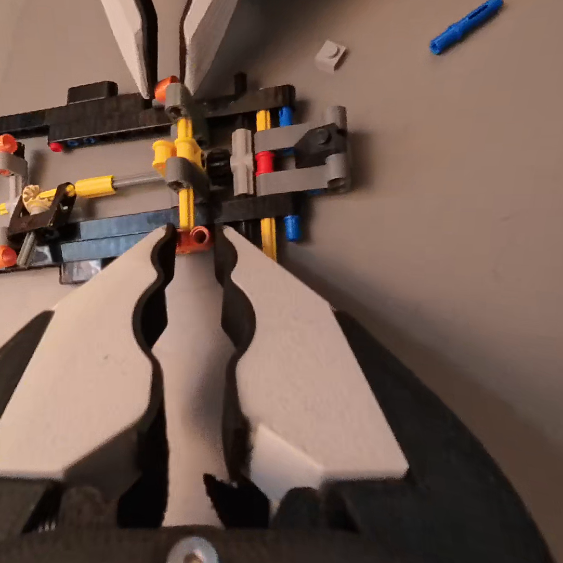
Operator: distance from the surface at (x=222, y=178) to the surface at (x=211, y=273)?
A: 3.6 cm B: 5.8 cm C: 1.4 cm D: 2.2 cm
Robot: A
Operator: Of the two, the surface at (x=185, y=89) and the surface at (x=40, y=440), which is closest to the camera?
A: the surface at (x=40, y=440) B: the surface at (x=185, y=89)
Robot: A
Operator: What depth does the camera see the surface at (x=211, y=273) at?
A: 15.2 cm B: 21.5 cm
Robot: A
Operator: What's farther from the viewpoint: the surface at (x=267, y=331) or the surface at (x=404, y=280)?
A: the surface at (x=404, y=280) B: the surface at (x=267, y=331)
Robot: A
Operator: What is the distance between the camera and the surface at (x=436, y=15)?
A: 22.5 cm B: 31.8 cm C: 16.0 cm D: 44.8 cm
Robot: C
